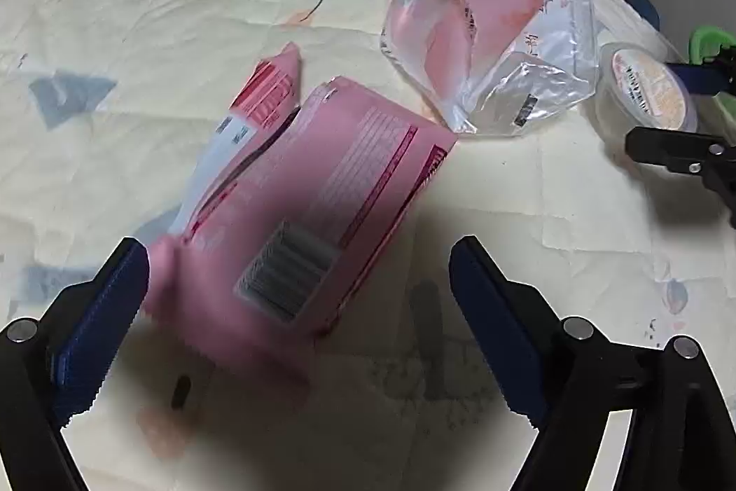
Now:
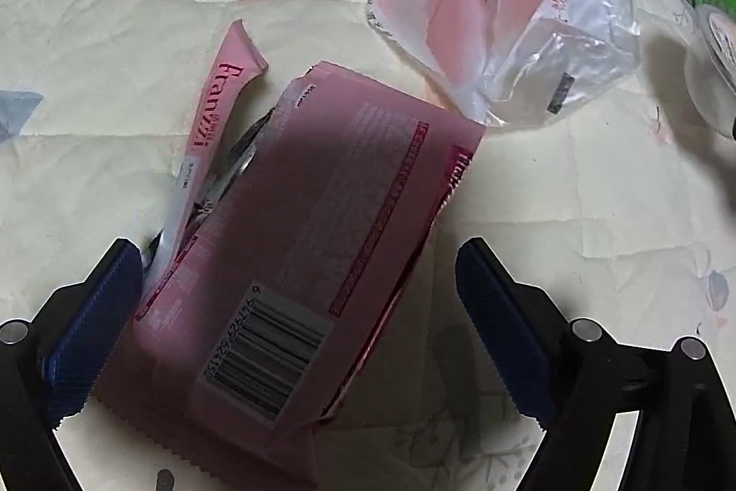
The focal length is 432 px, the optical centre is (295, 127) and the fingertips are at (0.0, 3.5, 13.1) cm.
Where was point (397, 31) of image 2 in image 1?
[403, 57]
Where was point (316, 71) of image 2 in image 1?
[335, 82]
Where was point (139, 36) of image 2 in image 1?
[200, 44]
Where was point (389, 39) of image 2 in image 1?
[396, 64]
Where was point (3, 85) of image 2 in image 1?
[83, 70]
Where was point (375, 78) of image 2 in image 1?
[382, 93]
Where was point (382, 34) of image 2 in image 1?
[391, 60]
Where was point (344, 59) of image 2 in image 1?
[359, 77]
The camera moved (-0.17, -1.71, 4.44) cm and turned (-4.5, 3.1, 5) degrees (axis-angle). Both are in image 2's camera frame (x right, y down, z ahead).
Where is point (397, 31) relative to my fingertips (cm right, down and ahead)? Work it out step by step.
Match in image 1: (403, 57)
Lens distortion: small
Without the rotation = (403, 57) rotated by (4.5, -3.1, -5) degrees = (372, 14)
Disparity in x = 372 - 397 = -25 px
Pixels from centre = 372 - 295 = 77 px
Depth = (focal length * move right - pixels from centre * move ahead) / disparity = (432 * (-0.17) - 77 * 4.44) / (-25) = (-73.44 - 341.88) / (-25) = -415.32 / (-25) = 16.6 cm
Right of the camera ~ 4.1 cm
Down from the camera ~ -3.8 cm
Offset = (right, down, depth) - fingertips = (4.1, -3.8, 16.6) - (0.0, 3.5, 13.1) = (4.1, -7.3, 3.5) cm
If I closed now, would that point be between the fingertips? no
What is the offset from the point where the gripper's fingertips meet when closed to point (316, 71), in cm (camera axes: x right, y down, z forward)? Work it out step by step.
Match in image 1: (335, 82)
Lens distortion: small
Without the rotation = (335, 82) rotated by (4.5, -3.1, -5) degrees = (306, 45)
Disparity in y = 45 - 71 = -26 px
Pixels from centre = 45 - 127 = -82 px
Depth = (focal length * move down - pixels from centre * move ahead) / disparity = (432 * (-1.71) - (-82) * 4.44) / (-26) = (-738.72 - (-364.08)) / (-26) = -374.64 / (-26) = 14.4 cm
Right of the camera = (x - centre x) * depth / focal length = (316 - 295) * 14.4 / 432 = 0.7 cm
Down from the camera = (y - centre y) * depth / focal length = (71 - 127) * 14.4 / 432 = -1.9 cm
Offset = (right, down, depth) - fingertips = (0.7, -1.9, 14.4) - (0.0, 3.5, 13.1) = (0.7, -5.4, 1.3) cm
If I closed now, would that point be between the fingertips? no
